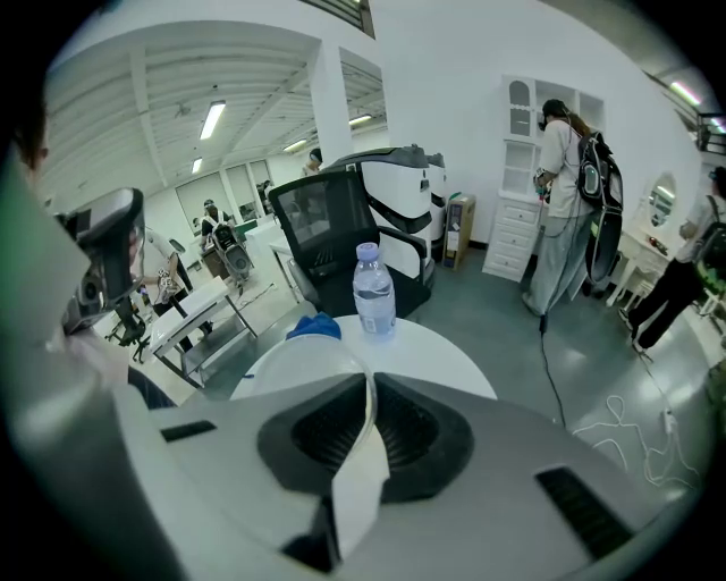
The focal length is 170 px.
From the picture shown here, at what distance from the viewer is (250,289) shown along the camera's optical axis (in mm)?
2248

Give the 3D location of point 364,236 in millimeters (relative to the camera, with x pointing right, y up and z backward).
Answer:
(-30, 281, -904)

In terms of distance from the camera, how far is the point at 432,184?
126.1 cm

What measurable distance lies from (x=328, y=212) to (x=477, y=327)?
3.852 feet

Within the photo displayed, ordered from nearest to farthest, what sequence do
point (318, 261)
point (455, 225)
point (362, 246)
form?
1. point (362, 246)
2. point (318, 261)
3. point (455, 225)

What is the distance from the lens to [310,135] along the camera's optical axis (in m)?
3.763

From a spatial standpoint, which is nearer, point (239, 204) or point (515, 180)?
point (515, 180)

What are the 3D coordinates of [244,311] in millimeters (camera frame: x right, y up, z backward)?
(-1572, -291, -1841)

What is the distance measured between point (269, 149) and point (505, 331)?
6902 mm

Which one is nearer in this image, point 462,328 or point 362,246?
point 362,246

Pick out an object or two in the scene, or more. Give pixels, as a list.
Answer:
- clear water bottle (374, 294)

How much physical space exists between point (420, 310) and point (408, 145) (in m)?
1.896

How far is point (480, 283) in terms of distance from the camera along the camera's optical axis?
4.569ft

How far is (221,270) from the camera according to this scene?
235.7 cm

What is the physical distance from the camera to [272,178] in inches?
179.76

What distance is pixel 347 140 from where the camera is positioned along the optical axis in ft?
4.132

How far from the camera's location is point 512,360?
2.685 ft

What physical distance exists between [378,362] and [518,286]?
168.8 cm
